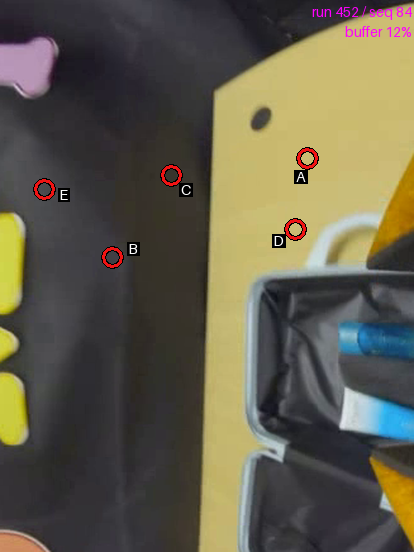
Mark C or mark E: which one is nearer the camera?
Mark E.

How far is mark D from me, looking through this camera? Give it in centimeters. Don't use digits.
Fifty-nine centimetres.

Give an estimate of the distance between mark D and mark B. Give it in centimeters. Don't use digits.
Thirty-five centimetres.

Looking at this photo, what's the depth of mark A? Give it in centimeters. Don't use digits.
Fifty-seven centimetres.

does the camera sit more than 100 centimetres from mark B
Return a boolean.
False

